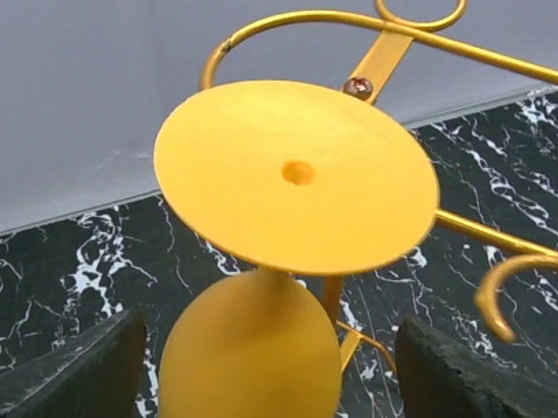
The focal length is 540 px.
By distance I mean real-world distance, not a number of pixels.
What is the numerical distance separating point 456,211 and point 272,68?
10.16 inches

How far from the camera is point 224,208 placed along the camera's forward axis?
4.96 inches

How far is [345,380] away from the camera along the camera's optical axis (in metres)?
0.457

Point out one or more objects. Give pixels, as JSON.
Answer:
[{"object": "glass bowl", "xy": [249, 399]}]

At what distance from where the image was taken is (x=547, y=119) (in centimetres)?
72.8

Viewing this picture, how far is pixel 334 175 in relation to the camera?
0.141 m

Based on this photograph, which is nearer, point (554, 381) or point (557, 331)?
point (554, 381)

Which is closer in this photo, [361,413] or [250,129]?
[250,129]

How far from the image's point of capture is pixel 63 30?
0.494 meters

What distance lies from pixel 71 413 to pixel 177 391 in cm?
10.5

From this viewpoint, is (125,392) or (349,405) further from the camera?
(349,405)

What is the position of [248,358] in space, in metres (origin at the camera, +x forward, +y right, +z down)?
(0.182, -0.011, 0.052)

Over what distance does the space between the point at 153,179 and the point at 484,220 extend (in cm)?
37.8

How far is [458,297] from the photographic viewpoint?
1.714 ft

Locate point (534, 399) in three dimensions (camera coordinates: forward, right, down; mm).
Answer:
(85, 42, 31)

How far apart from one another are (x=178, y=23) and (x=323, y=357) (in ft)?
1.396

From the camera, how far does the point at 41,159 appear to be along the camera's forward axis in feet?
1.840

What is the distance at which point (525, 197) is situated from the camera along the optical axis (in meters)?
0.623
